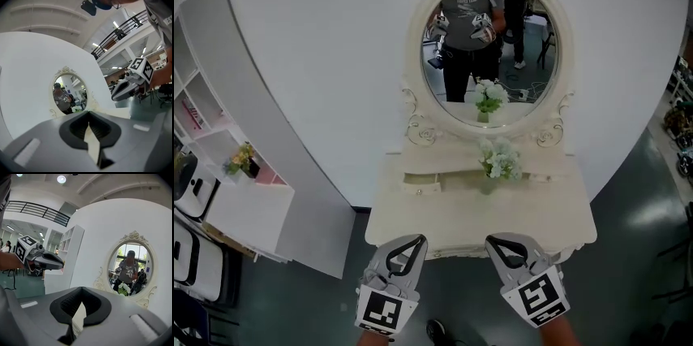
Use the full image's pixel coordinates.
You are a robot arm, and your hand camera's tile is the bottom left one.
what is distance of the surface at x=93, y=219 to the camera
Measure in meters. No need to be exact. 0.97 m
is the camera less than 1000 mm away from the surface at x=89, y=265 yes
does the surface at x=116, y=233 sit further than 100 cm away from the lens no
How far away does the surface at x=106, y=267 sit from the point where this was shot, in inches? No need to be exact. 23 in
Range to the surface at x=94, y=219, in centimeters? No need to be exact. 94 cm
